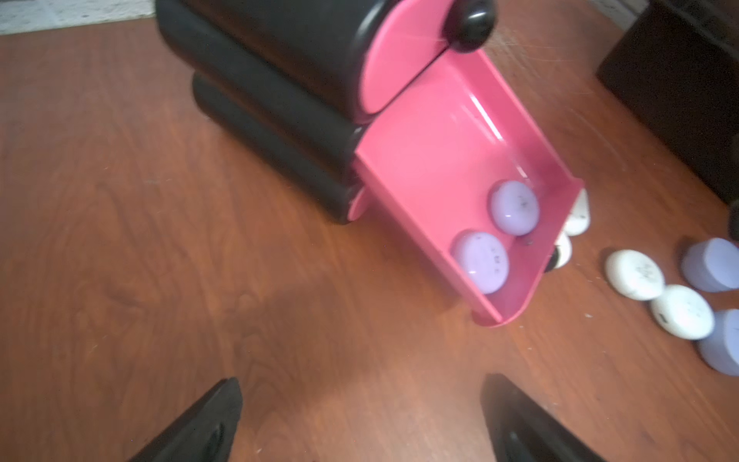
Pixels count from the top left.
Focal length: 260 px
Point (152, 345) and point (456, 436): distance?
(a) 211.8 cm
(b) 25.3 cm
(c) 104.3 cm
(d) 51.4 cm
(b)
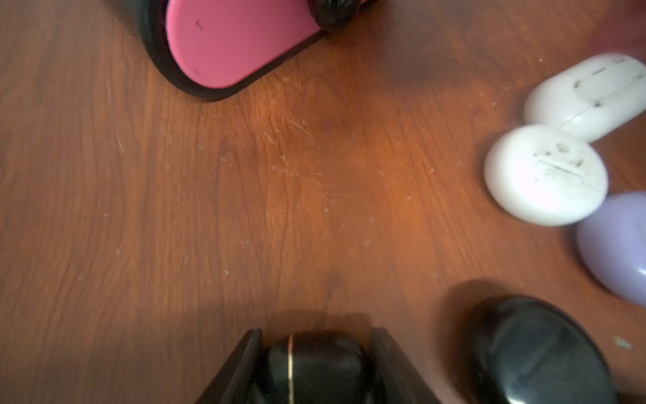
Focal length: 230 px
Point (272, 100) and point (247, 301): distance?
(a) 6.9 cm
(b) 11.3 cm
(b)
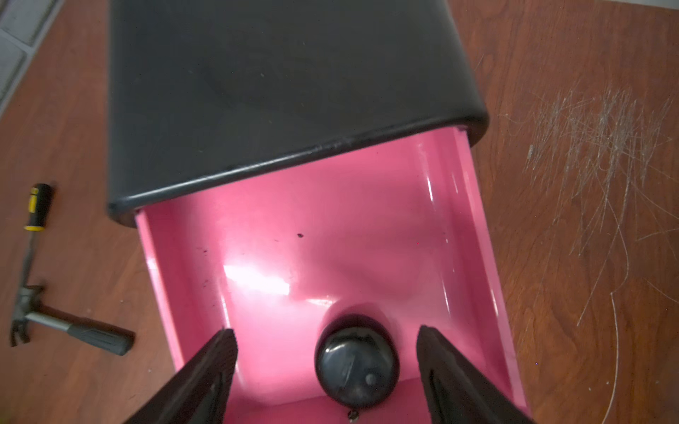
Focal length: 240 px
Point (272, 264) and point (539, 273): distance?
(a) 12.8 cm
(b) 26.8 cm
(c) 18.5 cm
(b)
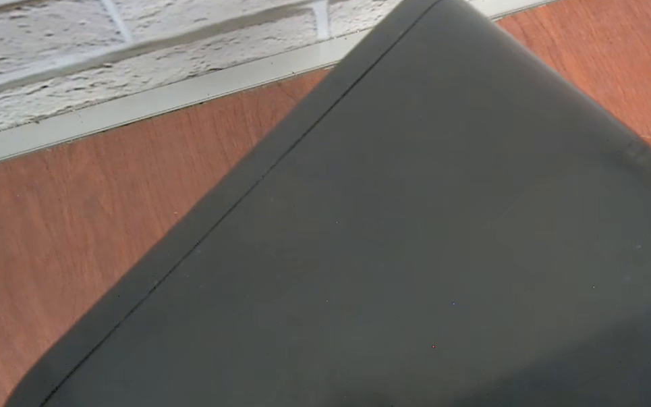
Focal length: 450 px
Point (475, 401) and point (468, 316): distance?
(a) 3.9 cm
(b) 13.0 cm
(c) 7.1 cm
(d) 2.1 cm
(d)
